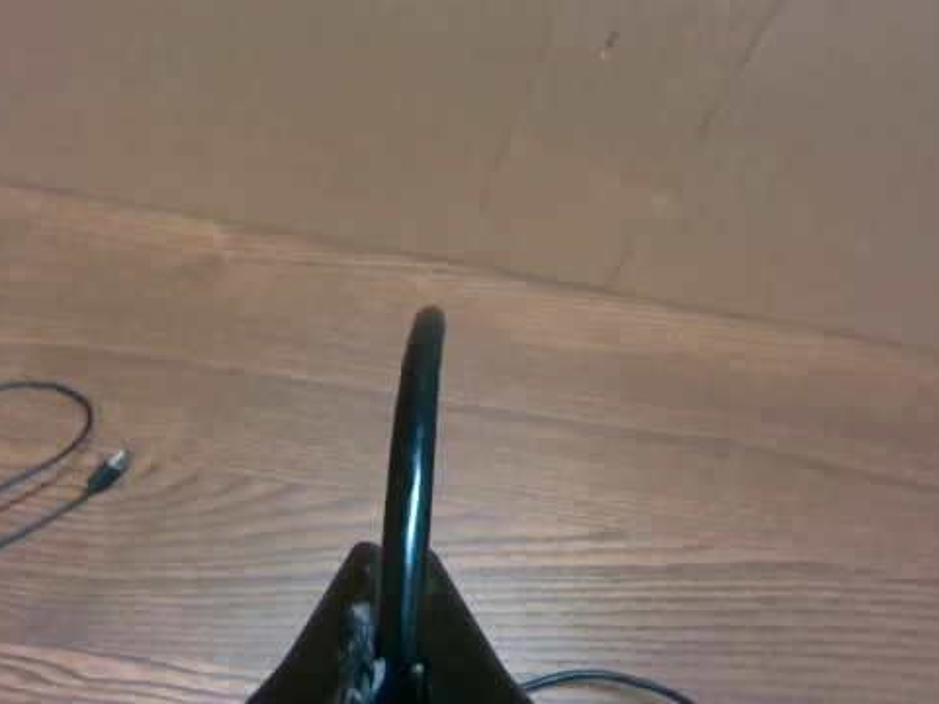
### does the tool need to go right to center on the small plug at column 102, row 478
No

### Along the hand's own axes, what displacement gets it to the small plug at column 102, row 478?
19.5 centimetres to the left, 18.2 centimetres down and 26.3 centimetres forward

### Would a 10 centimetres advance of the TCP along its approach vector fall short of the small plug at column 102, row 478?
Yes

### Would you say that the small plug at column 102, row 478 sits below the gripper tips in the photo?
No

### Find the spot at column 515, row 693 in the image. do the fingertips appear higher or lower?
Higher

